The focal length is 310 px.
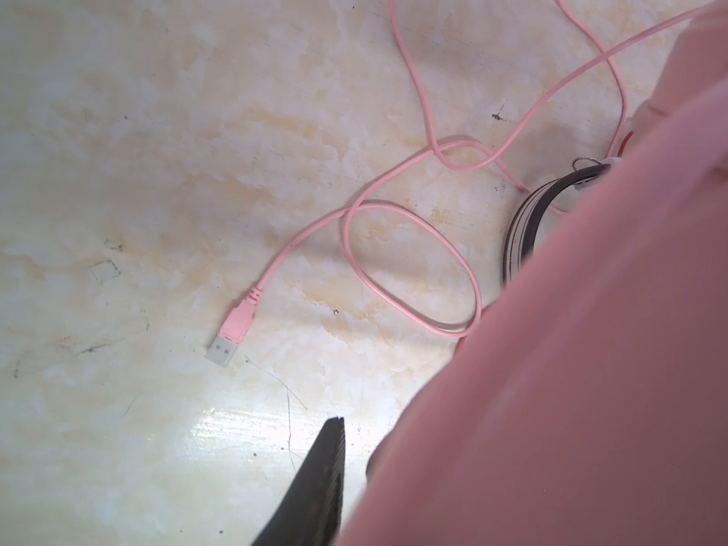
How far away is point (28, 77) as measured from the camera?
0.18m

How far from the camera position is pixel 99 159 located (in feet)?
0.63

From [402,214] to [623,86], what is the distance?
0.27m

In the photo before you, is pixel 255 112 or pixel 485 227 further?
pixel 485 227

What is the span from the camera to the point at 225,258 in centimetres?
20.9

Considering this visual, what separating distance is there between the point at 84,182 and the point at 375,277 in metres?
0.19

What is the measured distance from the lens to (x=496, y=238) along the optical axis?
0.840ft

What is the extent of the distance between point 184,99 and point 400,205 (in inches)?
6.30

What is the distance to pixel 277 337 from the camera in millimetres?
218

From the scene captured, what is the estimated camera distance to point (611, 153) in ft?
0.93

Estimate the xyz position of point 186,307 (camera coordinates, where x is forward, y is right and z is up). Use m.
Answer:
(0.204, -0.114, -0.020)

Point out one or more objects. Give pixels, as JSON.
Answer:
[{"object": "pink cord", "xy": [411, 264]}, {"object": "pink headset", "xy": [624, 354]}]

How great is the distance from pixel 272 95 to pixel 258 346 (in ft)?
0.53

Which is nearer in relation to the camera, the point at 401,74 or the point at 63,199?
the point at 63,199

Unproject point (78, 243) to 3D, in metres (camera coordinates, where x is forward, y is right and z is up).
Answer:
(0.191, -0.169, 0.017)

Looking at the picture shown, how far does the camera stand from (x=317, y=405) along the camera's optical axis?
0.738 feet

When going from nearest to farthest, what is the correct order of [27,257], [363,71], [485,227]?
[27,257]
[363,71]
[485,227]

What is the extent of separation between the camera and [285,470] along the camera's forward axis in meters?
0.22
